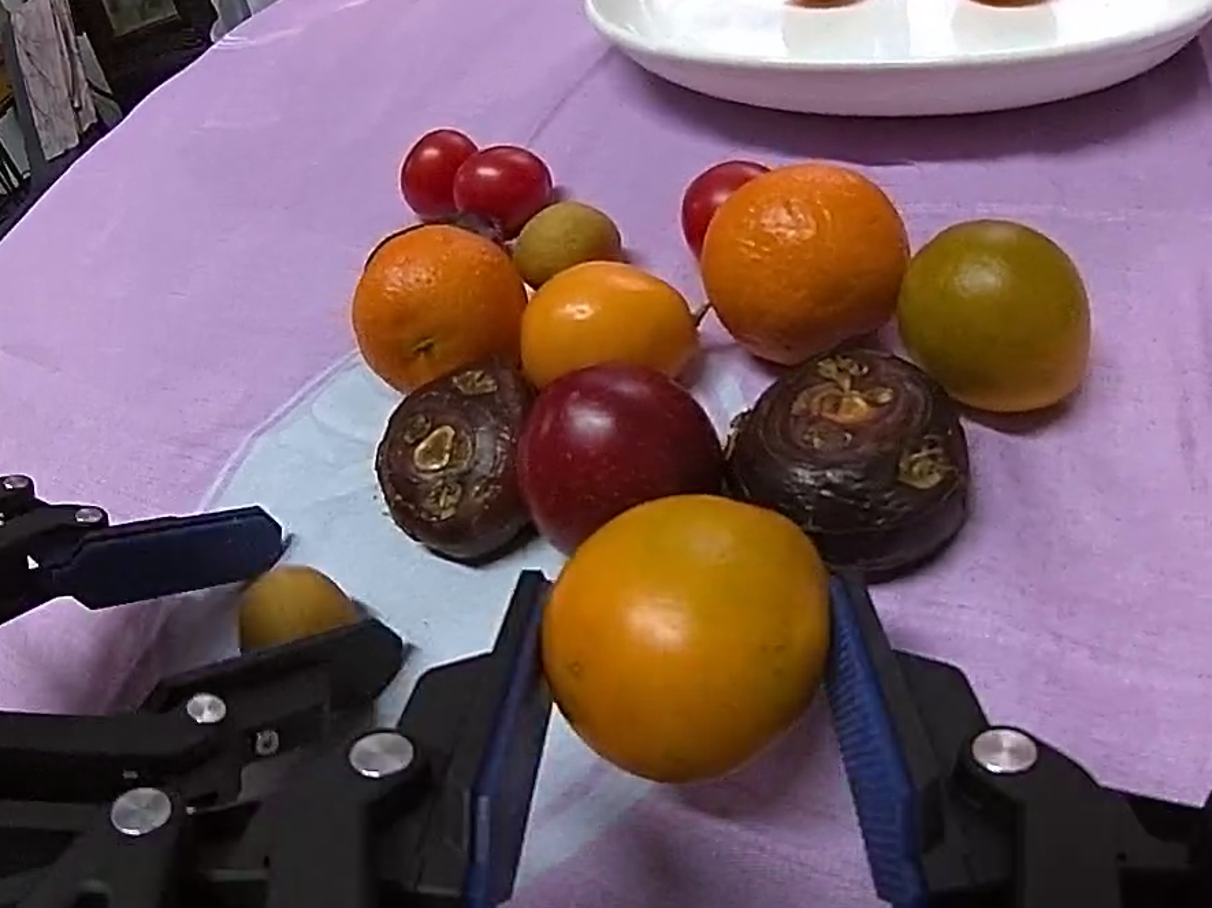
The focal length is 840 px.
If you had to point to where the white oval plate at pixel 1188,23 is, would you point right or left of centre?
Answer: right
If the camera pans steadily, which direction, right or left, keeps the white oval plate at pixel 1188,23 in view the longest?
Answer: right
